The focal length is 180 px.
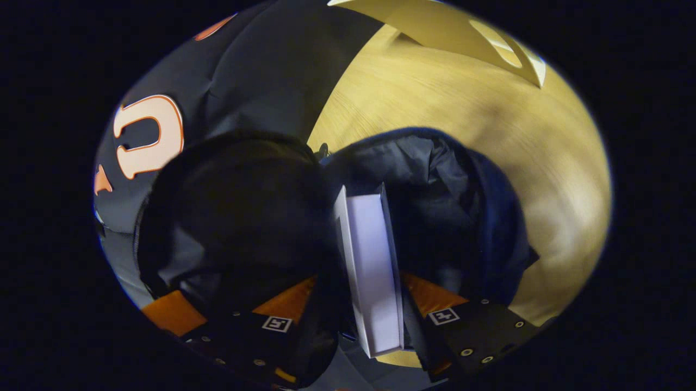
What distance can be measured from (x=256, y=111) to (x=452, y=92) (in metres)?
0.40

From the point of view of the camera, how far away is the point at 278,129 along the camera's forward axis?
0.41m

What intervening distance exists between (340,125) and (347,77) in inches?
6.23

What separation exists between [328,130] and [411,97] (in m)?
0.23

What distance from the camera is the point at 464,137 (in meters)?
0.16

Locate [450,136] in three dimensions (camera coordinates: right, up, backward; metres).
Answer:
(0.115, 0.081, -0.159)

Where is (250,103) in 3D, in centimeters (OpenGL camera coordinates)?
(-22.4, 25.1, -29.0)

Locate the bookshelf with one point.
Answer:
(462, 32)

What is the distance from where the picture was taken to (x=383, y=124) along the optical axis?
0.26 meters

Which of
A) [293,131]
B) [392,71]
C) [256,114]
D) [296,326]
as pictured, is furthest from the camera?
[293,131]

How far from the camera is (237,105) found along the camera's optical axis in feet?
0.90

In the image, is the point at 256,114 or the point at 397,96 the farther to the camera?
the point at 256,114

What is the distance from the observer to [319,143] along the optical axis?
42.5 cm

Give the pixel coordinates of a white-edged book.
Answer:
[372, 260]

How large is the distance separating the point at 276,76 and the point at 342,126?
0.686 feet

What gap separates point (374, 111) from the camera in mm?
268

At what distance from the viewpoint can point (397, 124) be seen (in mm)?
233

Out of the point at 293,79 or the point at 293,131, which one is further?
the point at 293,131

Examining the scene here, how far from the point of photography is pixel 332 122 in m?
0.38
